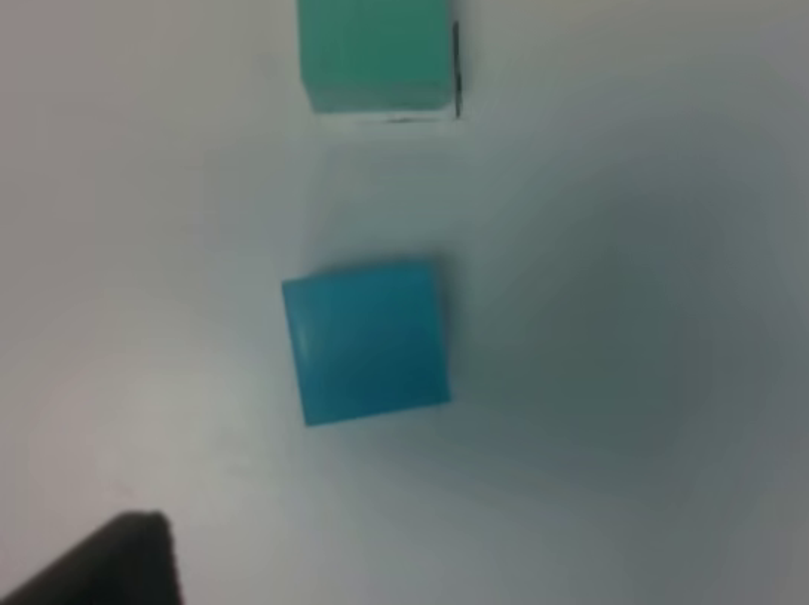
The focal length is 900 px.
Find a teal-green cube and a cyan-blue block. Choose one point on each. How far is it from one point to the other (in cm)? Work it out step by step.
Teal-green cube: pixel (374, 15), depth ≈ 24.9 cm
Cyan-blue block: pixel (367, 341), depth ≈ 24.6 cm
Difference across the image ≈ 8.9 cm
Depth difference = 24.9 - 24.6 = 0.3 cm
Distance = √(difference across the image² + depth difference²) = √(8.9² + 0.3²) = 8.9 cm
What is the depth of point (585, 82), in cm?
29.4
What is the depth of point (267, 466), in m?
0.28
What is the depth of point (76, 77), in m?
0.28
